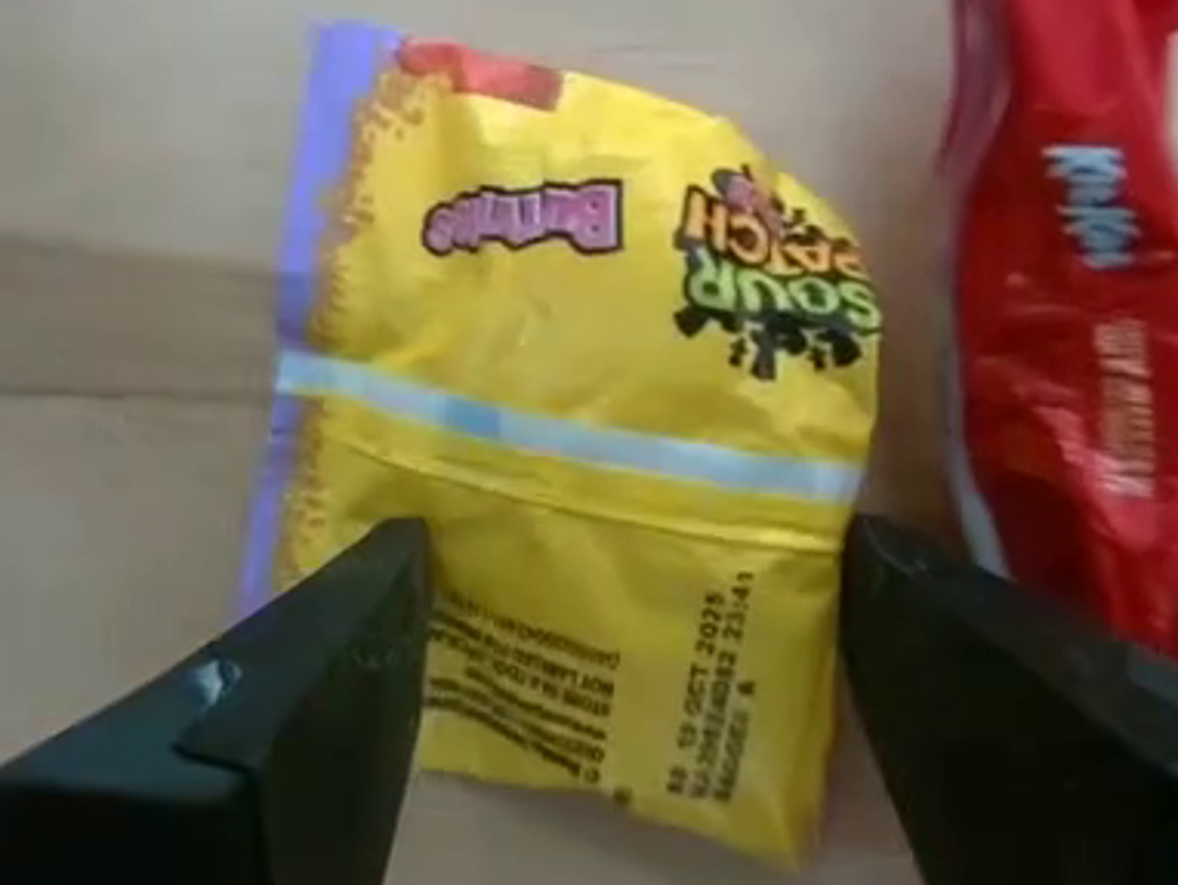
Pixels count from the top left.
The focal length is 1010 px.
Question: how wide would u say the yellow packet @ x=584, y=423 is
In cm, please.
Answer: Roughly 6.5 cm

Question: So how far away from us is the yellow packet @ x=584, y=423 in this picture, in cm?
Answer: Roughly 10.3 cm

